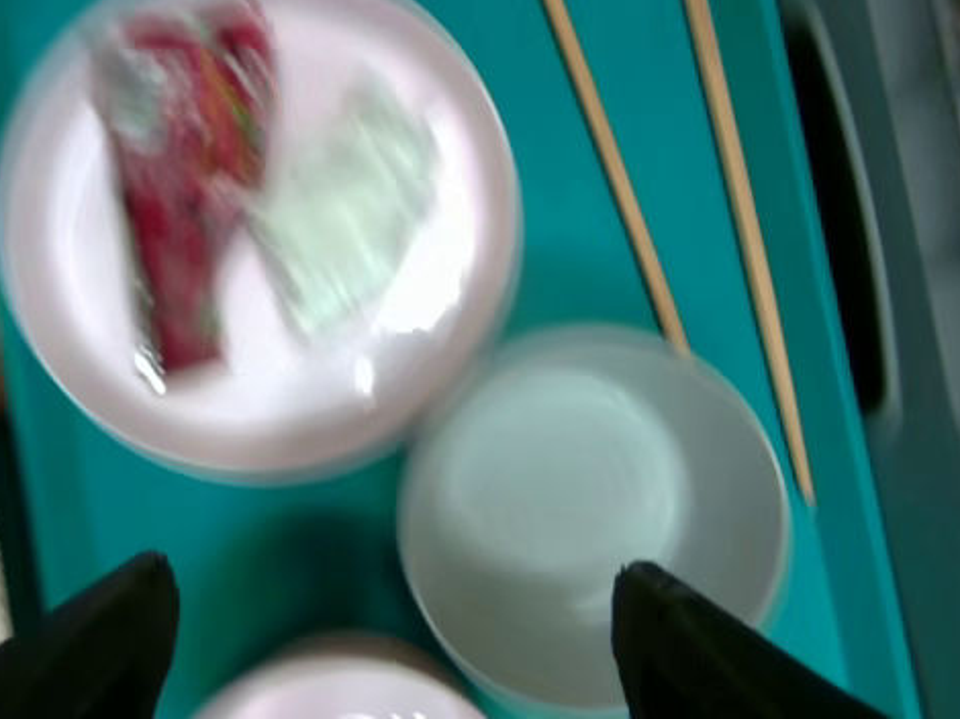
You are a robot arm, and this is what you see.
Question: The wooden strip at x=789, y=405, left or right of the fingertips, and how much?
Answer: 14.7 centimeters to the right.

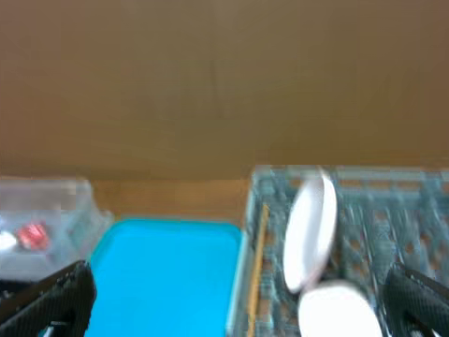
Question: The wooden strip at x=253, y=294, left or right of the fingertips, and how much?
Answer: 2.4 centimeters to the right.

